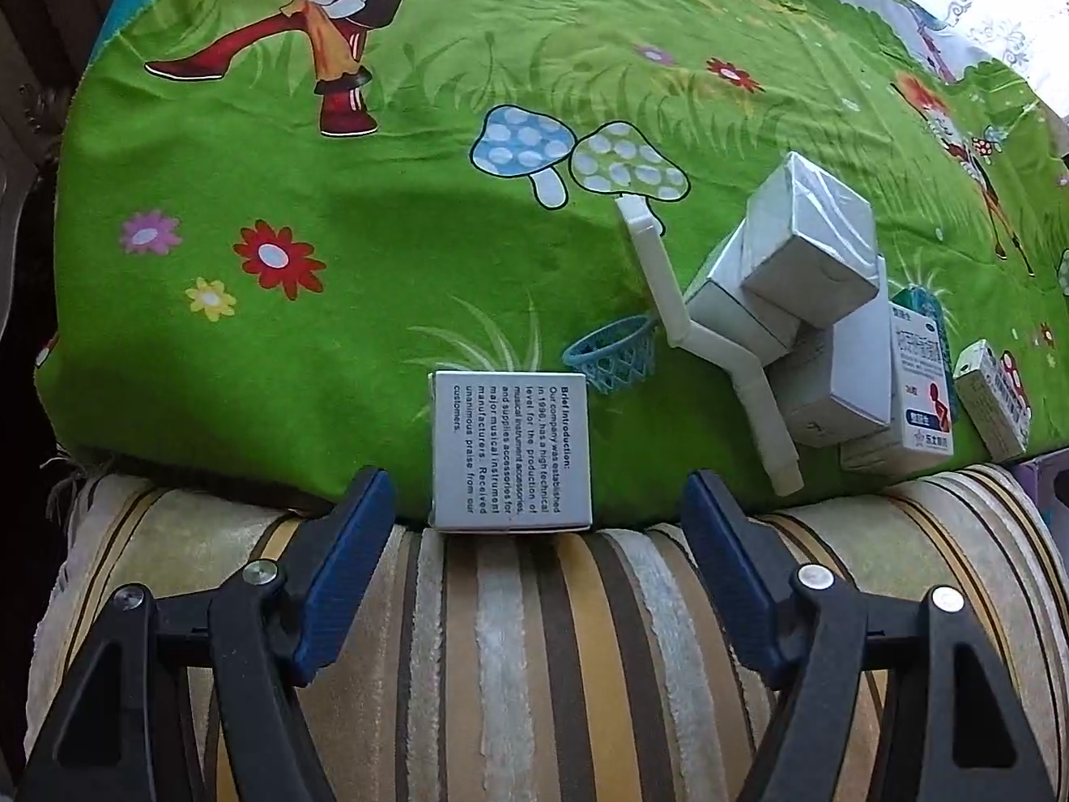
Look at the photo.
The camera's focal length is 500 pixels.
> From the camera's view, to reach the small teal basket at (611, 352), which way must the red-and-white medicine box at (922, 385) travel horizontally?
left
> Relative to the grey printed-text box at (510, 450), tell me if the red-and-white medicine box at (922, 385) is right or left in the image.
right
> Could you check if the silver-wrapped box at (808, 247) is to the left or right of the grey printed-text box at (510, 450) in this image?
right
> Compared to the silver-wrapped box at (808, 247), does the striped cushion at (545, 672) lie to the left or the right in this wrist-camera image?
left
